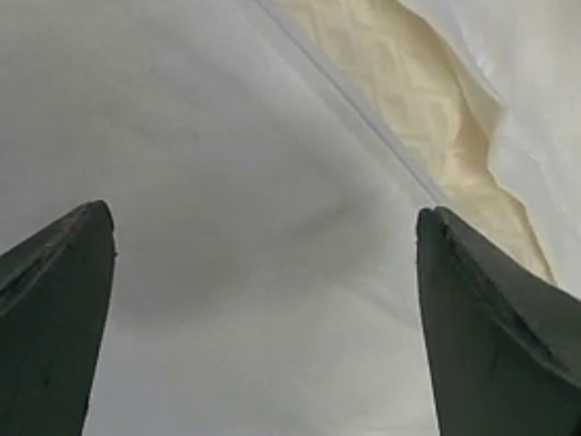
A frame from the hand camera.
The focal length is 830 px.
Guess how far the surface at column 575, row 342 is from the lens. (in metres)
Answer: Approximately 0.087 m.
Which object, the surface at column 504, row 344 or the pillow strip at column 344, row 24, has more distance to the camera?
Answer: The pillow strip at column 344, row 24.
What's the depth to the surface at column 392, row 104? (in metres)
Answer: Approximately 0.237 m.
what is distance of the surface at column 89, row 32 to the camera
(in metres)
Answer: Approximately 0.228 m.
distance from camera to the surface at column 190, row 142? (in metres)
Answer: Approximately 0.239 m.
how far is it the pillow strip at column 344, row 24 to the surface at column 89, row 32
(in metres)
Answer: Approximately 0.071 m.
